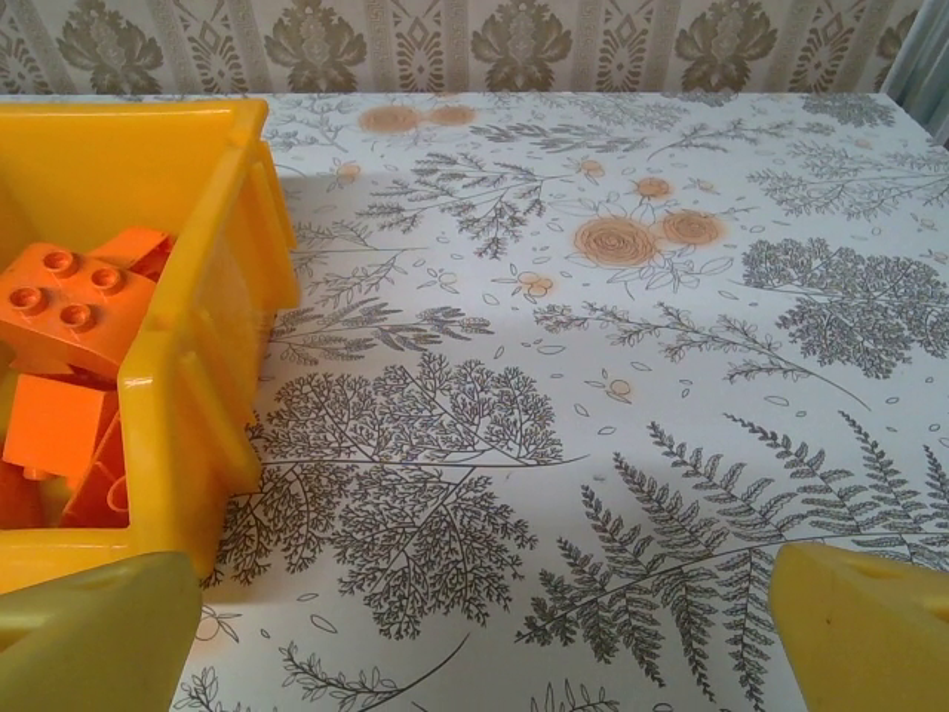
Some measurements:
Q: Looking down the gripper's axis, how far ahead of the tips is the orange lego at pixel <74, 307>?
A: Something like 105 millimeters.
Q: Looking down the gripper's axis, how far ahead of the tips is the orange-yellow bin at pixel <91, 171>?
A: Something like 160 millimeters.
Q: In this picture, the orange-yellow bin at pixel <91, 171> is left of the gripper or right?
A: Left, as far as I can tell.
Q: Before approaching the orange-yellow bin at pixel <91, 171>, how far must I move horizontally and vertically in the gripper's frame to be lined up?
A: Move 149 millimeters to the left and 43 millimeters up.
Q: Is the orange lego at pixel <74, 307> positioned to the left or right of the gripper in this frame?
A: Left, judging by the image.
